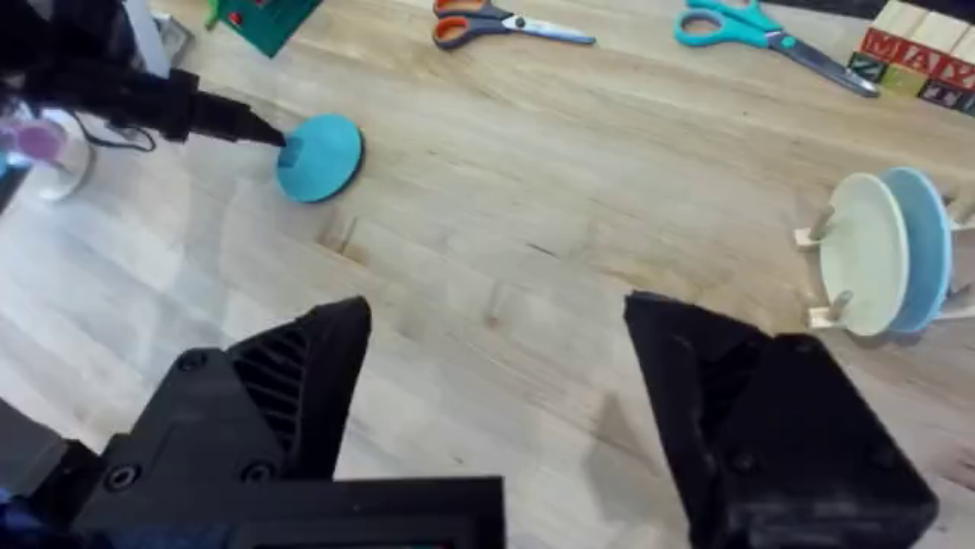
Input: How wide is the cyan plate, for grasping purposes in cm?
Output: 11.7
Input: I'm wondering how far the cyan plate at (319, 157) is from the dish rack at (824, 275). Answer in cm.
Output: 54.0
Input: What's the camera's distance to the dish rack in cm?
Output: 45.2
